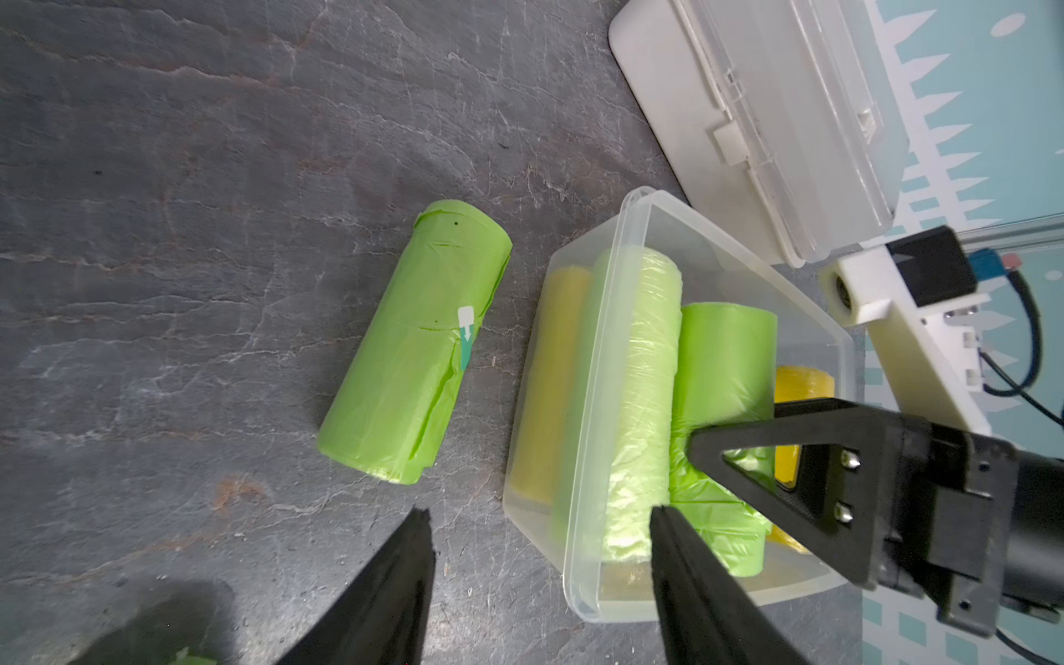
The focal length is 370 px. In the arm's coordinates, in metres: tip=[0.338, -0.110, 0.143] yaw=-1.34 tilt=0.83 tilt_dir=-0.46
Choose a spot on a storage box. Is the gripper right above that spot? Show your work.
Storage box: at (559, 474)
Where the gripper would land: (425, 467)
Gap right in the image ≈ 0.056 m
Gap up in the image ≈ -0.005 m
Image right, in the arm's axes = (cos(yaw), sin(yaw)) = (cos(-1.34), sin(-1.34)) = (0.229, -0.973)
Image up, in the arm's axes = (-sin(yaw), cos(yaw)) = (0.973, 0.229)
Move = gap right × image right + gap up × image up = 0.056 × (0.229, -0.973) + (-0.005) × (0.973, 0.229) = (0.008, -0.056) m
Target = tip + move = (0.338, -0.110) + (0.008, -0.056) = (0.346, -0.166) m
Distance to move = √(0.008² + (-0.056)²) = 0.057 m
Lined up (within 0.02 m)? 0.057 ≥ 0.02, so no
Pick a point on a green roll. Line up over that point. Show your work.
Green roll: at (393, 405)
Where the gripper would land: (425, 467)
Gap right in the image ≈ -0.015 m
Gap up in the image ≈ 0.026 m
Image right, in the arm's axes = (cos(yaw), sin(yaw)) = (cos(-1.34), sin(-1.34)) = (0.229, -0.973)
Image up, in the arm's axes = (-sin(yaw), cos(yaw)) = (0.973, 0.229)
Move = gap right × image right + gap up × image up = -0.015 × (0.229, -0.973) + 0.026 × (0.973, 0.229) = (0.022, 0.021) m
Target = tip + move = (0.338, -0.110) + (0.022, 0.021) = (0.360, -0.089) m
Distance to move = √(0.022² + 0.021²) = 0.030 m
Lined up to begin with (within 0.02 m)? 0.030 ≥ 0.02, so no
